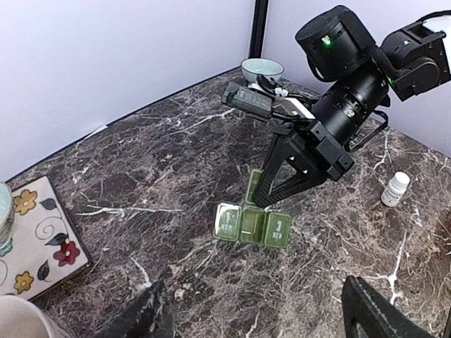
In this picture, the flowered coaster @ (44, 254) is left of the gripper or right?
left
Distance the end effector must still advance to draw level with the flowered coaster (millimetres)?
141
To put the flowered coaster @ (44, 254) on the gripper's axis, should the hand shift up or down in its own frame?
down
